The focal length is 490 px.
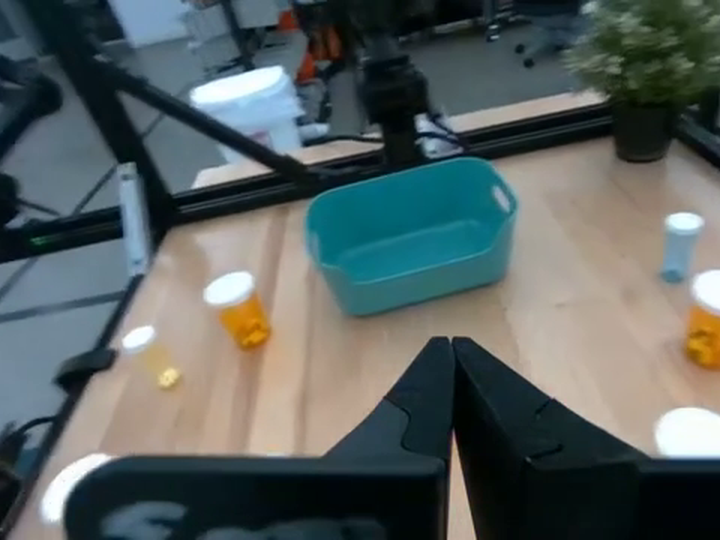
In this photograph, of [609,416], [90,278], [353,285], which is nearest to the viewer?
[609,416]

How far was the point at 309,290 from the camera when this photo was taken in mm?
541

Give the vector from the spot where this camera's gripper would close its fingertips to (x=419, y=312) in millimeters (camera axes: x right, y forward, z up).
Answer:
(39, 364, -23)

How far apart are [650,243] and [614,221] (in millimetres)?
51

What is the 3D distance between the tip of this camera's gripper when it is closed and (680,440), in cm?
22.4

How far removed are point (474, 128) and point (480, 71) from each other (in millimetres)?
2916

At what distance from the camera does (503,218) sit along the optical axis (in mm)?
496

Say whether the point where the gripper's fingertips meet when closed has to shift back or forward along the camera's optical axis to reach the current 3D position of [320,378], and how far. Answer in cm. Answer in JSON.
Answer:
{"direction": "forward", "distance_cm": 32.9}

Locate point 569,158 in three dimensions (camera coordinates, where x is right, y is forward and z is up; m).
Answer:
(0.282, 0.633, 0.150)

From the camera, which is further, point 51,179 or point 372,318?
point 51,179

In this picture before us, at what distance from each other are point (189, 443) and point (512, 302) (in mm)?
309

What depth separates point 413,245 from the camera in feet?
1.827

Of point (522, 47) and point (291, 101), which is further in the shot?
point (522, 47)

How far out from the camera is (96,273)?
2.376 metres

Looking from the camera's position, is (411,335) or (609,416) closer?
(609,416)

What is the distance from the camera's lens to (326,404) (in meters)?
0.413

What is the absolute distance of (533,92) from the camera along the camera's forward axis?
2.850 m

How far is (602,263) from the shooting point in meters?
0.464

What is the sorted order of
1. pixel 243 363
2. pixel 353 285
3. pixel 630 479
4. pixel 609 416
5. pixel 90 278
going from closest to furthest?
pixel 630 479
pixel 609 416
pixel 353 285
pixel 243 363
pixel 90 278

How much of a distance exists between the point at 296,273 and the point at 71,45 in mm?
364

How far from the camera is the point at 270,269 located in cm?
59.1

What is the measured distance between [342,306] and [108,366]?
25.1cm

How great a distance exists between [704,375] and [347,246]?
14.37 inches

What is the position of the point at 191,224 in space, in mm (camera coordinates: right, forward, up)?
(-243, 732, 67)

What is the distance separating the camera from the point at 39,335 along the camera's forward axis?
2084 millimetres

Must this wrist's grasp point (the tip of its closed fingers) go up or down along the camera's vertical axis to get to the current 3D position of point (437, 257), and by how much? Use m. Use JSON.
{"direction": "up", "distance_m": 0.033}

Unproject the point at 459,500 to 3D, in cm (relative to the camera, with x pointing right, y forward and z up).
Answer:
(6.8, 32.2, -15.5)
